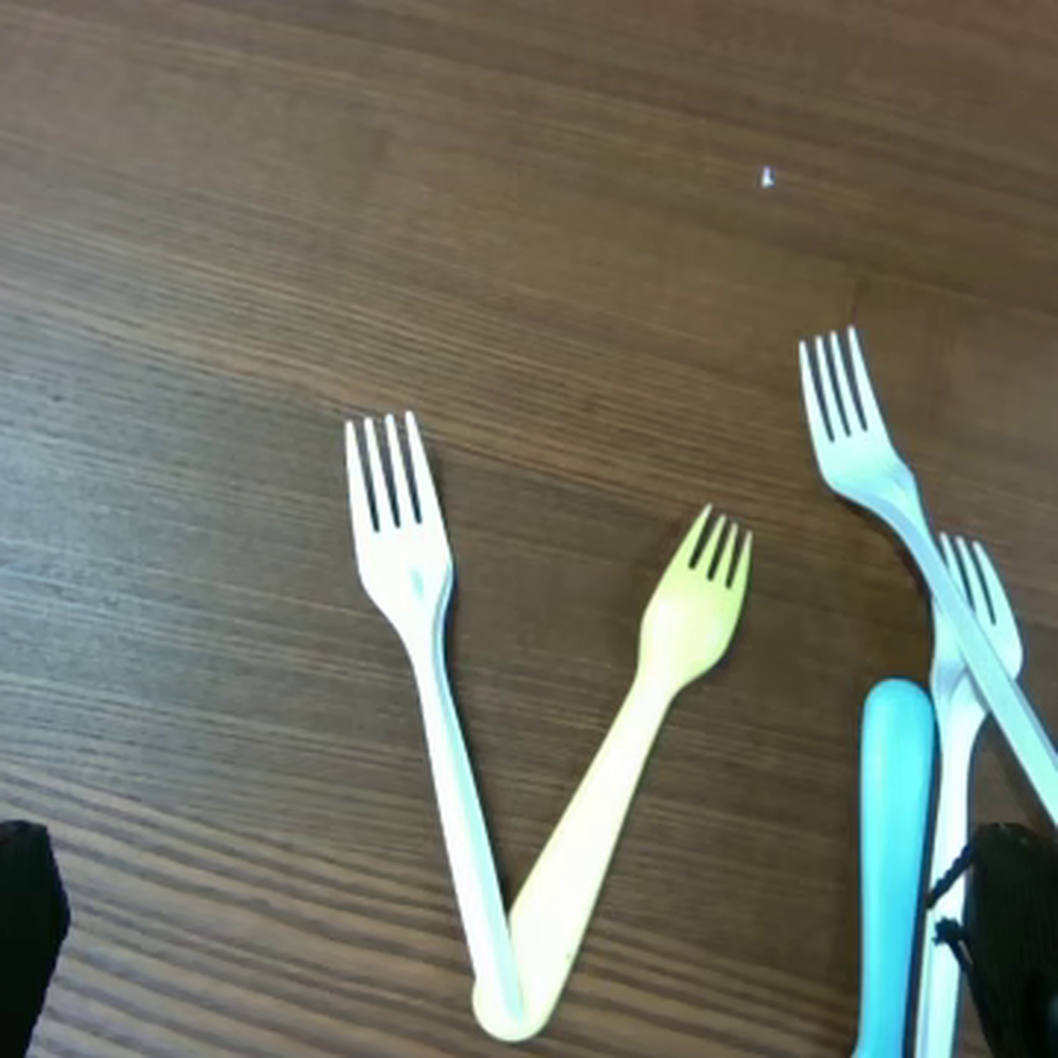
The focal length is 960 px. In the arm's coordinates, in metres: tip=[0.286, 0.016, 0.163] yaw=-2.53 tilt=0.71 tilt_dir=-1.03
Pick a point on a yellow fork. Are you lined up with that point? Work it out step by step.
Yellow fork: pixel (689, 618)
Spot straight below the gripper: (471, 813)
Error right in the picture ≈ 0.061 m
Error up in the picture ≈ 0.055 m
Picture right, in the arm's axes = (cos(yaw), sin(yaw)) = (cos(-2.53), sin(-2.53)) = (-0.819, -0.574)
Picture up, in the arm's axes = (-sin(yaw), cos(yaw)) = (0.574, -0.819)
Move = error right × picture right + error up × picture up = 0.061 × (-0.819, -0.574) + 0.055 × (0.574, -0.819) = (-0.018, -0.080) m
New position = tip + move = (0.286, 0.016) + (-0.018, -0.080) = (0.268, -0.064) m
Length of the move = √((-0.018)² + (-0.080)²) = 0.082 m
Lined up (within 0.02 m)? 0.082 ≥ 0.02, so no
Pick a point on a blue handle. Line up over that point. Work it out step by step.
Blue handle: pixel (900, 715)
Spot straight below the gripper: (471, 813)
Error right in the picture ≈ 0.124 m
Error up in the picture ≈ 0.028 m
Picture right, in the arm's axes = (cos(yaw), sin(yaw)) = (cos(-2.53), sin(-2.53)) = (-0.819, -0.574)
Picture up, in the arm's axes = (-sin(yaw), cos(yaw)) = (0.574, -0.819)
Move = error right × picture right + error up × picture up = 0.124 × (-0.819, -0.574) + 0.028 × (0.574, -0.819) = (-0.085, -0.094) m
New position = tip + move = (0.286, 0.016) + (-0.085, -0.094) = (0.201, -0.078) m
Length of the move = √((-0.085)² + (-0.094)²) = 0.127 m
Lined up to begin with (within 0.02 m)? 0.127 ≥ 0.02, so no
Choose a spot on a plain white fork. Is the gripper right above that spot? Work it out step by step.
Plain white fork: pixel (965, 556)
Spot straight below the gripper: (471, 813)
Error right in the picture ≈ 0.152 m
Error up in the picture ≈ 0.078 m
Picture right, in the arm's axes = (cos(yaw), sin(yaw)) = (cos(-2.53), sin(-2.53)) = (-0.819, -0.574)
Picture up, in the arm's axes = (-sin(yaw), cos(yaw)) = (0.574, -0.819)
Move = error right × picture right + error up × picture up = 0.152 × (-0.819, -0.574) + 0.078 × (0.574, -0.819) = (-0.080, -0.151) m
New position = tip + move = (0.286, 0.016) + (-0.080, -0.151) = (0.206, -0.135) m
Length of the move = √((-0.080)² + (-0.151)²) = 0.171 m
Lined up (within 0.02 m)? 0.171 ≥ 0.02, so no
